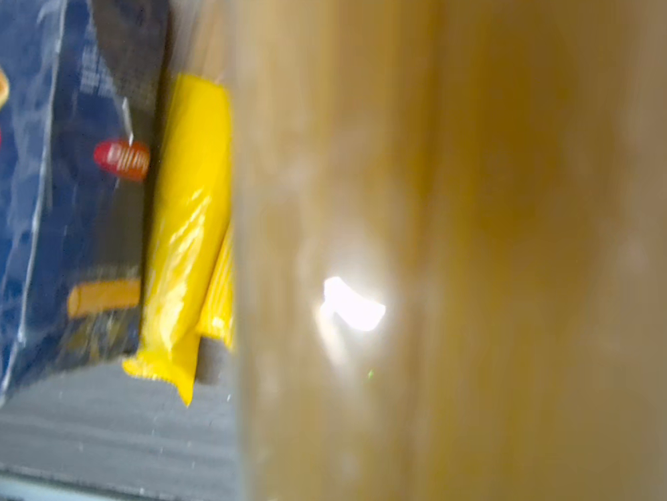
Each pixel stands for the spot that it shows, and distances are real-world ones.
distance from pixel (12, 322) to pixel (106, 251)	0.040 m
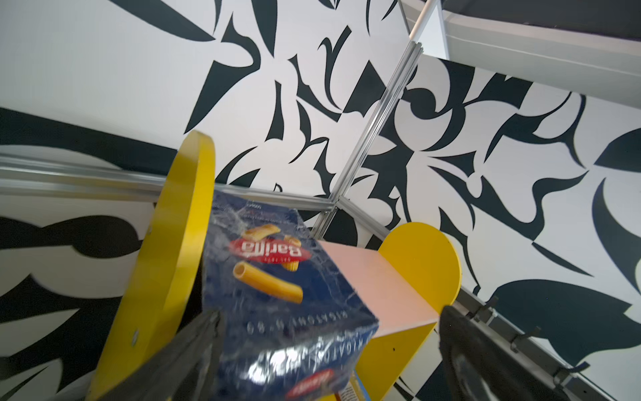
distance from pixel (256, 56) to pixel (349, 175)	0.443 m
